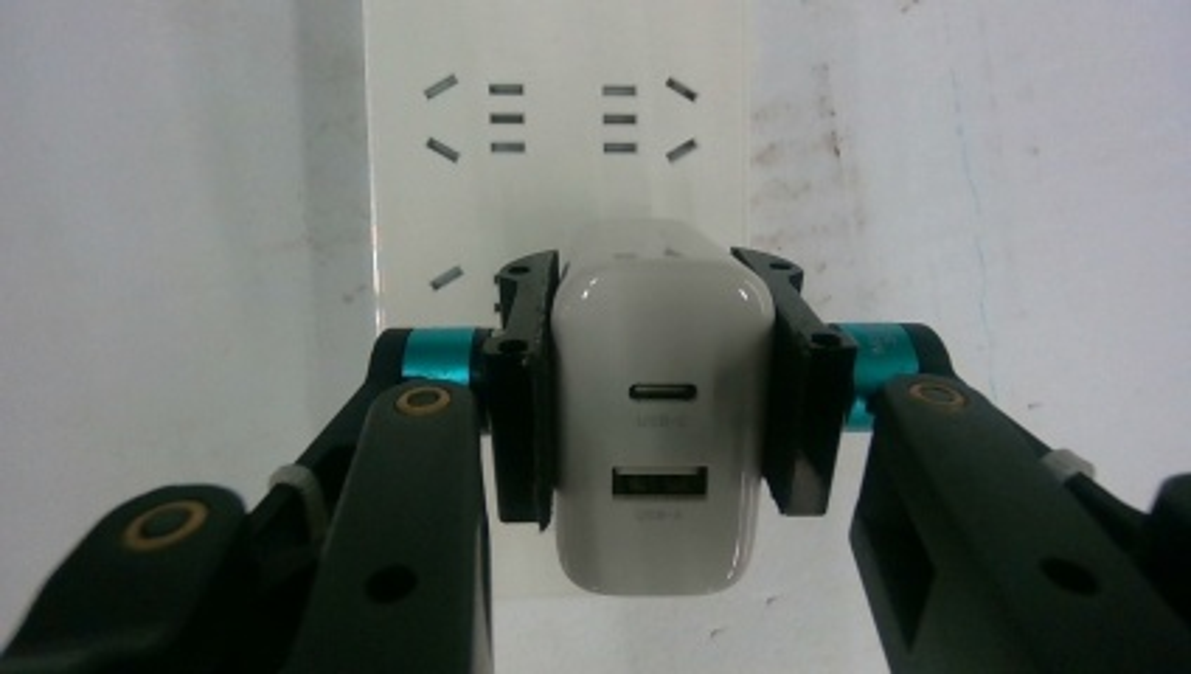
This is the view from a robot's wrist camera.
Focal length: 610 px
**Quick check: width of the white usb charger in cm?**
3.1 cm.

